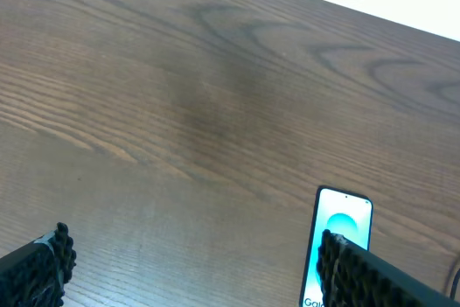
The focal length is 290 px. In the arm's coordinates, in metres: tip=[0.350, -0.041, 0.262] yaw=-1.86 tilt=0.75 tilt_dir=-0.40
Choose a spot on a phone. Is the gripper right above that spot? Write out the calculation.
Phone: pixel (342, 215)
Going straight down, the gripper lands at: (173, 238)
Offset right in the image ~ 0.219 m
Offset up in the image ~ 0.030 m
Image right, in the arm's axes = (cos(yaw), sin(yaw)) = (cos(-1.86), sin(-1.86)) = (-0.285, -0.958)
Image up, in the arm's axes = (-sin(yaw), cos(yaw)) = (0.958, -0.285)
Move = offset right * image right + offset up * image up = 0.219 * (-0.285, -0.958) + 0.030 * (0.958, -0.285) = (-0.034, -0.218) m
Goal = tip + move = (0.350, -0.041) + (-0.034, -0.218) = (0.316, -0.259) m
Length of the move = sqrt((-0.034)**2 + (-0.218)**2) = 0.221 m
Lined up (within 0.02 m)? 0.221 >= 0.02, so no
